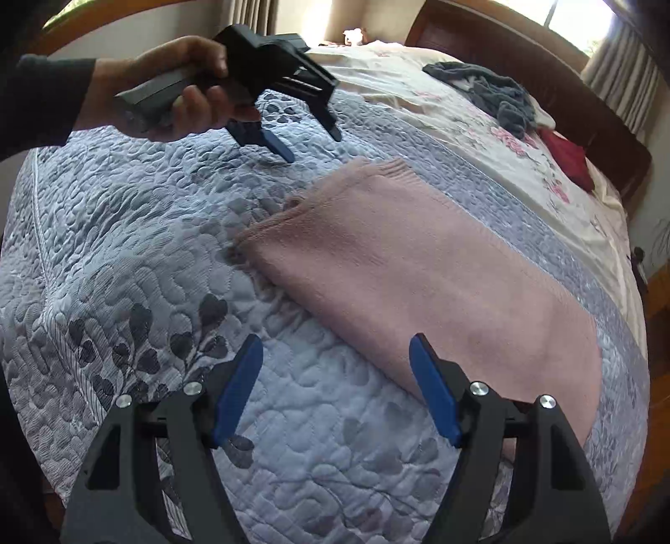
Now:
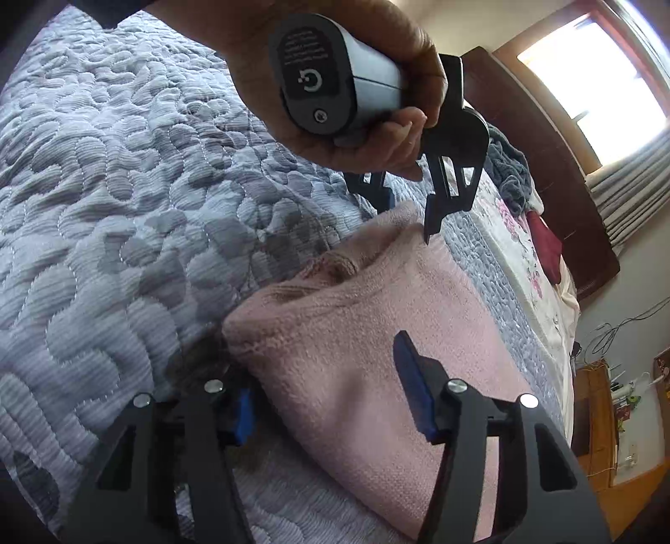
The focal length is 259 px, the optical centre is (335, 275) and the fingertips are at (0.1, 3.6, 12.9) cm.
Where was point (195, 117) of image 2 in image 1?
[209, 161]
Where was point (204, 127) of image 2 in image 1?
[215, 163]
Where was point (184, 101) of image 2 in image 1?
[199, 155]
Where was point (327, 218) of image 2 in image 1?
[297, 184]
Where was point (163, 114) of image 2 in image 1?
[191, 165]
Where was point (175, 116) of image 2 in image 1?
[197, 164]
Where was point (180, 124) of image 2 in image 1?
[202, 167]
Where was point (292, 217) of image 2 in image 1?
[271, 188]
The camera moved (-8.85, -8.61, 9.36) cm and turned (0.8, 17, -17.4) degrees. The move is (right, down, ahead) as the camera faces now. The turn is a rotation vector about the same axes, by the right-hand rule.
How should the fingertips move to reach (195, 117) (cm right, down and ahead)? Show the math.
In image 1: (209, 161)
Lens distortion: too large to triangulate
Estimated depth ≈ 13.2 cm
Right of the camera ≈ -9.5 cm
Down from the camera ≈ -10.7 cm
From the fingertips = (right, down, depth) − fingertips = (-9.5, -10.7, 13.2) − (0.1, 3.6, 12.9) = (-9.6, -14.3, 0.3) cm
Between the fingers? no
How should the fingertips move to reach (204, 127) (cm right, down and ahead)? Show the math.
In image 1: (215, 163)
Lens distortion: large, but it has little effect on this depth
With the camera's turn undone = (215, 163) rotated by (-0.8, -17, 17.4) degrees = (156, 98)
Disparity in x = 156 − 204 = -48 px
Pixels from centre = 156 − 335 = -179 px
Depth = (focal length × move right − pixels from centre × move ahead) / disparity = (259 × (-8.85) − (-179) × 9.36) / (-48) = (-2292.15 − (-1675.44)) / (-48) = -616.71 / (-48) = 12.8 cm
Right of the camera ≈ -8.3 cm
Down from the camera ≈ -9.4 cm
From the fingertips = (right, down, depth) − fingertips = (-8.3, -9.4, 12.8) − (0.1, 3.6, 12.9) = (-8.4, -13.0, -0.1) cm
Between the fingers? no
